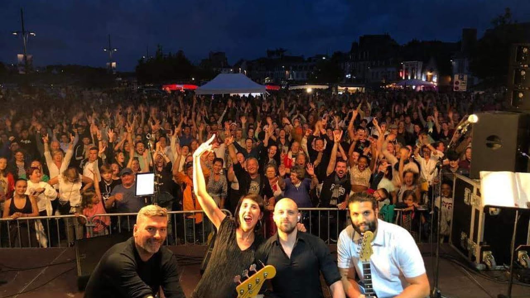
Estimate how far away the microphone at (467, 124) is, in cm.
456.6
